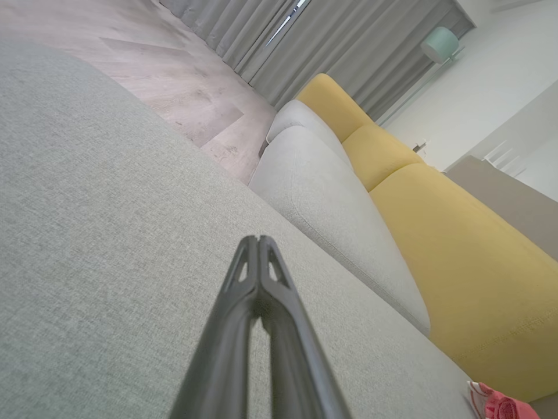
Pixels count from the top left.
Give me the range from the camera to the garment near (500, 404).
0.402m

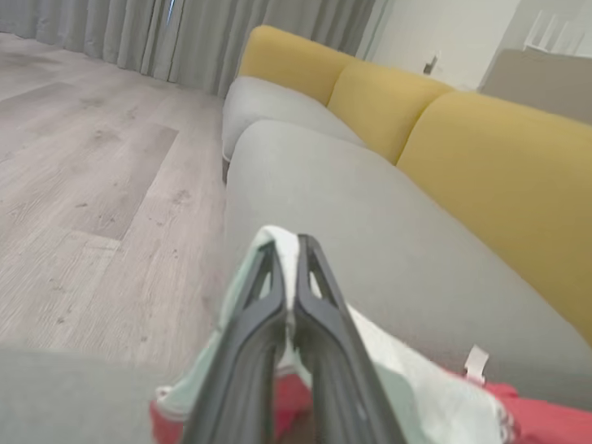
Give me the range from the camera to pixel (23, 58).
2.314m

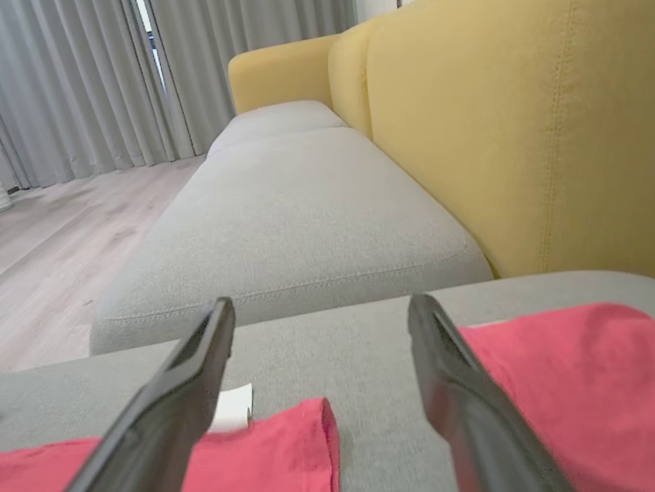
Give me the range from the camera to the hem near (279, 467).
0.231m

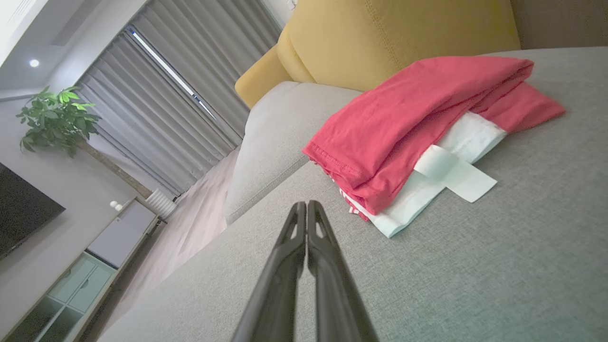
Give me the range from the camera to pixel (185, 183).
3.817m

